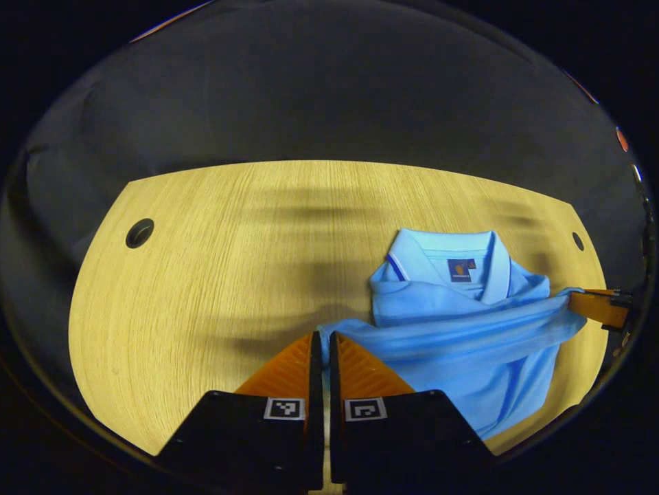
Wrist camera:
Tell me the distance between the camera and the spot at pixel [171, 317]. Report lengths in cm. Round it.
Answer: Somewhere near 18 centimetres.
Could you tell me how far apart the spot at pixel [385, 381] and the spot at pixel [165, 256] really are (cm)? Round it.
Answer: That's roughly 28 centimetres.
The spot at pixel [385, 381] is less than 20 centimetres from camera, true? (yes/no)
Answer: yes
